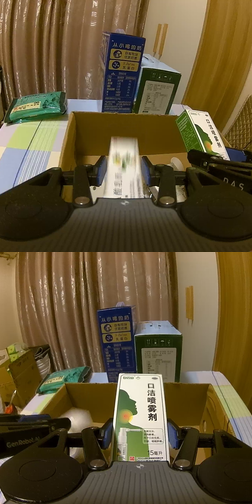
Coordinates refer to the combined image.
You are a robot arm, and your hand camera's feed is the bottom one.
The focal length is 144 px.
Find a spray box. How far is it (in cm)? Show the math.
Pixel: (140, 417)
Endpoints: (113, 417), (166, 417)
Span in pixels = 166 - 113 = 53 px
True span ≈ 4.3 cm
Depth = focal length × true span / span in pixels = 144 × 4.3 / 53 = 11.7 cm
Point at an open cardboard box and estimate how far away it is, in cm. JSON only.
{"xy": [204, 403], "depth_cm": 28.8}
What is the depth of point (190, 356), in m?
0.885
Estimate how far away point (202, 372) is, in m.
0.555
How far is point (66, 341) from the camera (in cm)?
126.8
